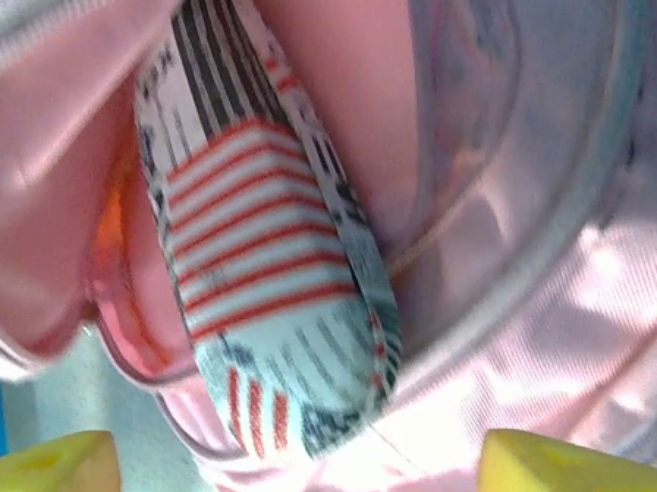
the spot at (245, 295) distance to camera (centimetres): 13.5
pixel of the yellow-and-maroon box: not in this picture
